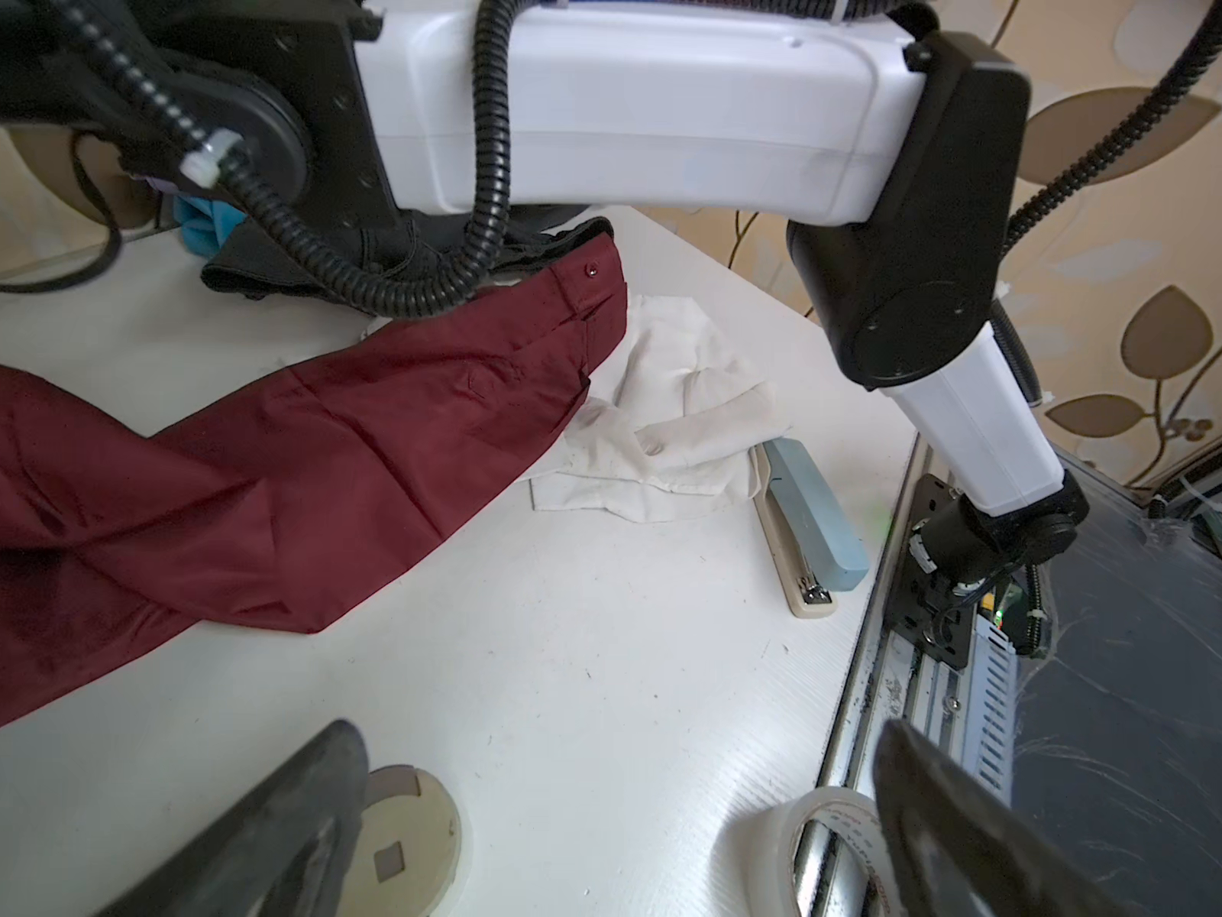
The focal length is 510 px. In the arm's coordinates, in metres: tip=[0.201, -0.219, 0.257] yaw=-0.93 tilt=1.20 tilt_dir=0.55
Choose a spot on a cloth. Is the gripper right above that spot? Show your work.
Cloth: pixel (76, 536)
Going straight down, the gripper lands at: (508, 876)
Gap right in the image ~ -0.252 m
Gap up in the image ~ 0.129 m
Image right, in the arm's axes = (cos(yaw), sin(yaw)) = (cos(-0.93), sin(-0.93)) = (0.598, -0.802)
Image up, in the arm's axes = (-sin(yaw), cos(yaw)) = (0.802, 0.598)
Move = gap right * image right + gap up * image up = -0.252 * (0.598, -0.802) + 0.129 * (0.802, 0.598) = (-0.047, 0.279) m
Goal = tip + move = (0.201, -0.219) + (-0.047, 0.279) = (0.154, 0.060) m
Distance to move = sqrt((-0.047)**2 + 0.279**2) = 0.283 m
Lined up (within 0.02 m)? 0.283 >= 0.02, so no
